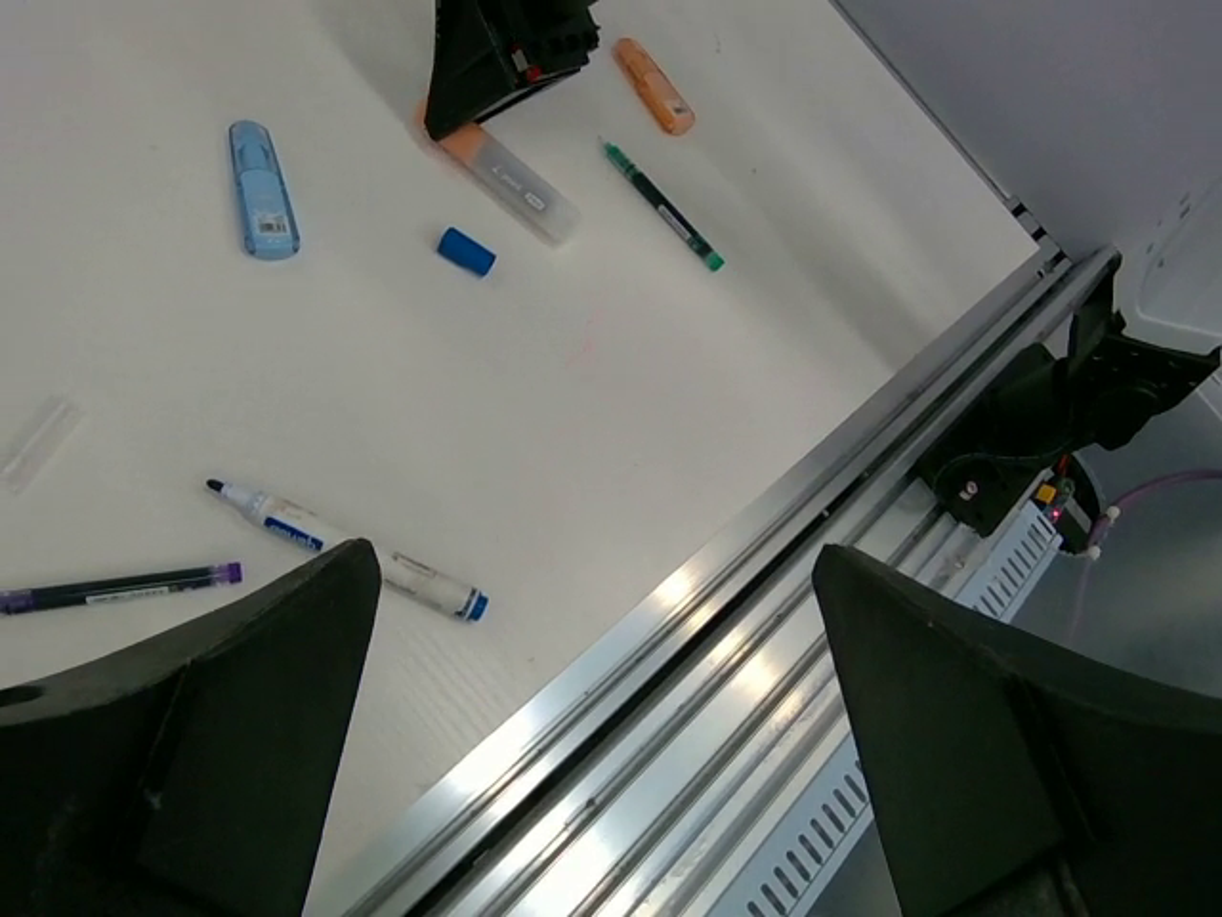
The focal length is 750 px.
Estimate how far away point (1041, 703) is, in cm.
7.3
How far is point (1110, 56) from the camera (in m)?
0.648
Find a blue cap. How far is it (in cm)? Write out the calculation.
Position in the image: (455, 247)
Edges: (441, 239), (492, 265)
Size in pixels = √((492 - 441)² + (265 - 239)²) = 57 px
Physical size ≈ 3.2 cm
Distance = focal length × physical size / size in pixels = 750 × 3.2 / 57 = 42.1 cm
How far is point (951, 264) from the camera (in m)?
0.619
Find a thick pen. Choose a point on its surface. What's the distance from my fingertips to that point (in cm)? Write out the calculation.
Where the fingertips would meet: at (604, 562), depth ≈ 14.9 cm
Thick pen: at (646, 190), depth ≈ 50.8 cm
Ahead = object depth - fingertip depth = 50.8 - 14.9 = 35.9 cm
Right of the fingertips ≈ 2.4 cm
Down from the fingertips ≈ -20.8 cm
Total distance = √(ahead² + right² + down²) = √(35.9² + 2.4² + (-20.8)²) = 41.6 cm
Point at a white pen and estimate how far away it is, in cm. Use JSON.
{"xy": [273, 514], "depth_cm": 34.4}
